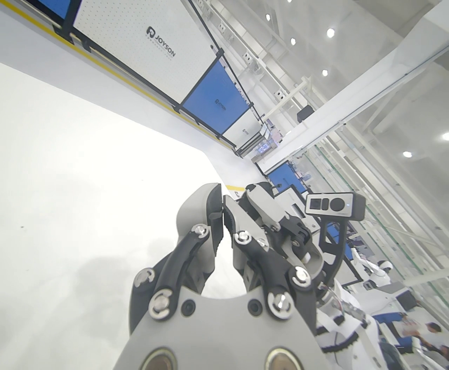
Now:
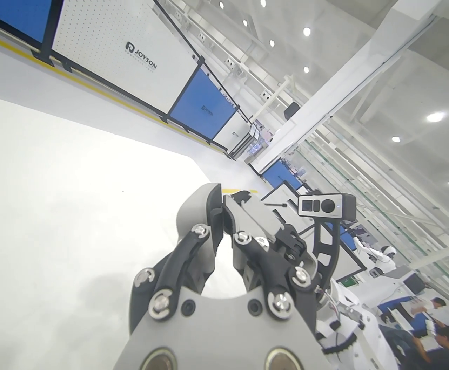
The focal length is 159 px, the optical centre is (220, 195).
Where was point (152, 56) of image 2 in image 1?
[172, 44]
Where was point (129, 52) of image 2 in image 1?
[149, 37]
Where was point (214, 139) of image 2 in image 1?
[223, 134]
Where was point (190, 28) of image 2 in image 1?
[211, 17]
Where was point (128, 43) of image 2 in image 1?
[149, 28]
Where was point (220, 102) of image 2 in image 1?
[234, 97]
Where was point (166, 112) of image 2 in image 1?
[179, 102]
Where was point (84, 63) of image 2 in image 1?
[103, 43]
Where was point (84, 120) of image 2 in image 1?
[99, 102]
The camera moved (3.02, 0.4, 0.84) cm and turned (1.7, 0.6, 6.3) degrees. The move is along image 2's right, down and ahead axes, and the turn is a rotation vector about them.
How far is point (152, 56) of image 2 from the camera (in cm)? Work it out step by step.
Same point in image 1: (172, 44)
Lens distortion: small
Corrected for the turn = (172, 44) rotated by (-1.7, -0.6, -6.3) degrees = (156, 58)
Parallax in x = 156 - 152 = 4 px, too small to triangulate
Depth ~ 166.2 cm
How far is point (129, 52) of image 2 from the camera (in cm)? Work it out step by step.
Same point in image 1: (149, 37)
Lens distortion: too large to triangulate
Depth ~ 152.8 cm
